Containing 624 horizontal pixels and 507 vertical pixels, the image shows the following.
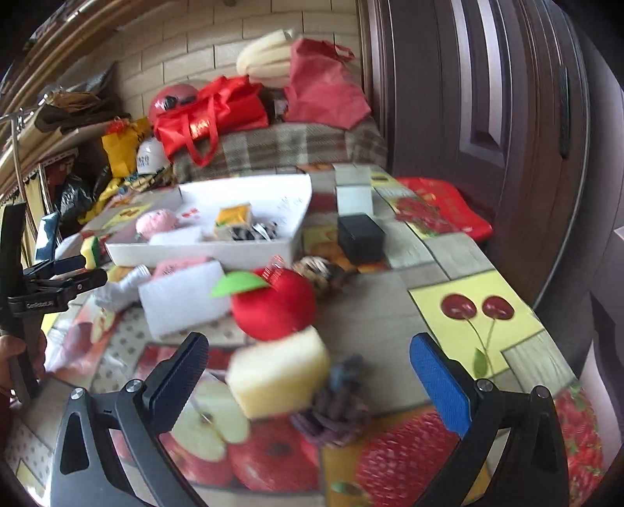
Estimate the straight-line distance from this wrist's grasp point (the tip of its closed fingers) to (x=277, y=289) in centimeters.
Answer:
5.5

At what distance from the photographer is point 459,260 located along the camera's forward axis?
25.2 cm

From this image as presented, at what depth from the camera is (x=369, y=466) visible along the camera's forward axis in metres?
0.103

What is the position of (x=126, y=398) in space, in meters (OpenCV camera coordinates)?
(-0.060, 0.044, 0.051)

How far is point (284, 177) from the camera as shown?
445 mm

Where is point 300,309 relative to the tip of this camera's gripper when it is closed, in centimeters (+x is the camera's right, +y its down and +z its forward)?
(-0.8, -0.3, 4.5)

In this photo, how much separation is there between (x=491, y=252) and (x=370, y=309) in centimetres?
50.3

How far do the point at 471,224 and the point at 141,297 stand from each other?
2.244 feet

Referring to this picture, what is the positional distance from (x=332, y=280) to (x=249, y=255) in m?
0.098

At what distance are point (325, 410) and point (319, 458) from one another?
39 mm

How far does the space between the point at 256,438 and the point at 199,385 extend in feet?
0.209

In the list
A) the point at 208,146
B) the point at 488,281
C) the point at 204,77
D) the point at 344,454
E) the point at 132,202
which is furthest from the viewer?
the point at 204,77

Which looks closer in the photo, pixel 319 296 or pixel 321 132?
pixel 319 296

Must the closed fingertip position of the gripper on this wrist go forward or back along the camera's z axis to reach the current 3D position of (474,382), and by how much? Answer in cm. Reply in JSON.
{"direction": "back", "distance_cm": 6.6}

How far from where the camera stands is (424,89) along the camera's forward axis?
0.563m

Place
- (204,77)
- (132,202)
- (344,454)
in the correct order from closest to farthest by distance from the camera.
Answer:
(344,454) < (132,202) < (204,77)

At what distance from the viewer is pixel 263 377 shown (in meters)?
0.121

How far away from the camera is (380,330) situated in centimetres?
19.4

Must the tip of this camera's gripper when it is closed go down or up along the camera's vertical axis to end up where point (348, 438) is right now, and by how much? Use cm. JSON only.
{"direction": "down", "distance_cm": 6.3}

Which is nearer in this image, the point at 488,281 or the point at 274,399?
the point at 274,399

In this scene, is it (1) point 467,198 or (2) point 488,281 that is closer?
(2) point 488,281

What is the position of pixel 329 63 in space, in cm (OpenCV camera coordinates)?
(6.1, -63.5, 56.4)

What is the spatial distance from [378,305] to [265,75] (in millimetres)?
845

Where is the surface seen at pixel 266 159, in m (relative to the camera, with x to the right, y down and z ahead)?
(-0.141, -0.339, 0.725)

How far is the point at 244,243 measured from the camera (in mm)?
252

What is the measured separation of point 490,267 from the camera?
233 millimetres

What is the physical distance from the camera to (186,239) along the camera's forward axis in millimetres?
301
